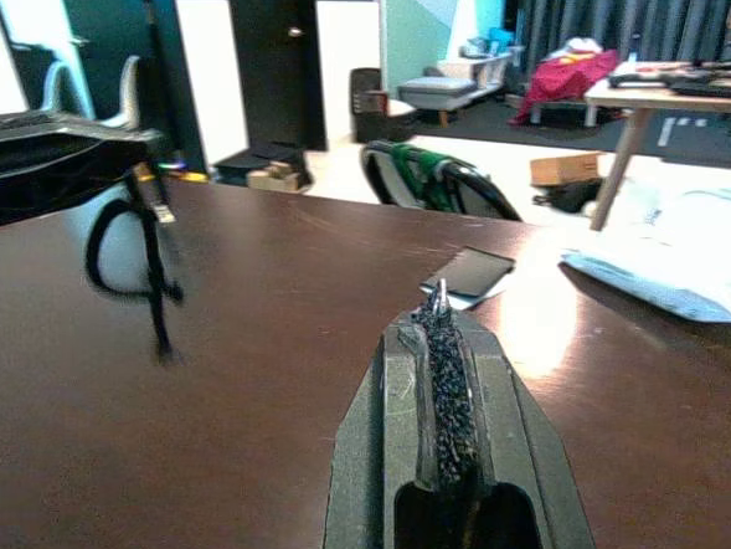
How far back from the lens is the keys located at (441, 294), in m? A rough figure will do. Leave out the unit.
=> 0.11
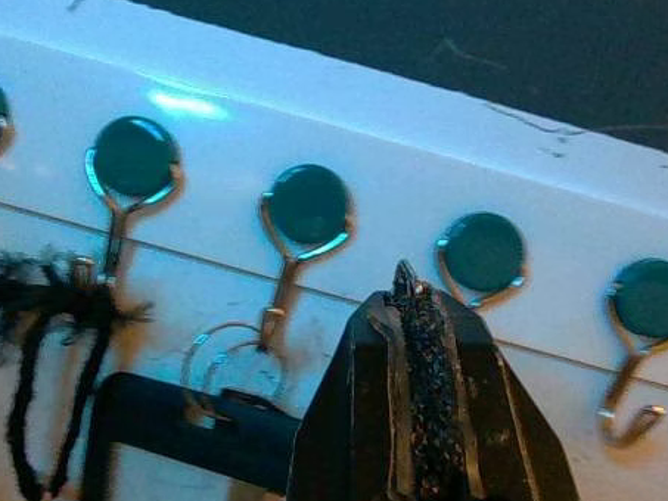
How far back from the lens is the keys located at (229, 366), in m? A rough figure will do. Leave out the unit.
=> 0.15
